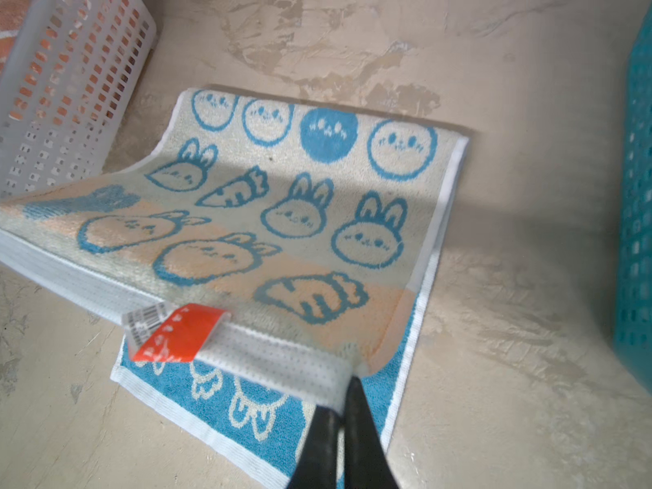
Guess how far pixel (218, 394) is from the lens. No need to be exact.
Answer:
23 cm
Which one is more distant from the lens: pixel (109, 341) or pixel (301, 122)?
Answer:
Pixel (109, 341)
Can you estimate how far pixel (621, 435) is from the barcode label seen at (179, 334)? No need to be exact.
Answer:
23 cm
